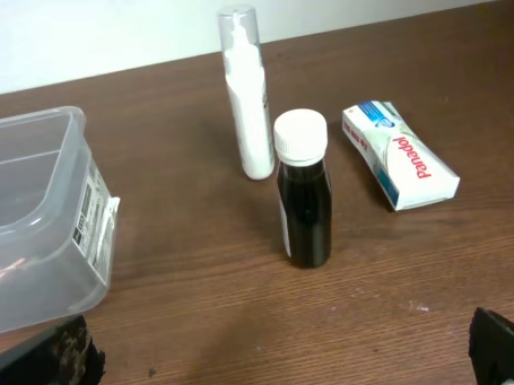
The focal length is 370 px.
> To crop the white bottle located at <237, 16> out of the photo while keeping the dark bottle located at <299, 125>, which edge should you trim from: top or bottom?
top
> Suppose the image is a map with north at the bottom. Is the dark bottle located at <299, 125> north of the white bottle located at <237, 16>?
yes
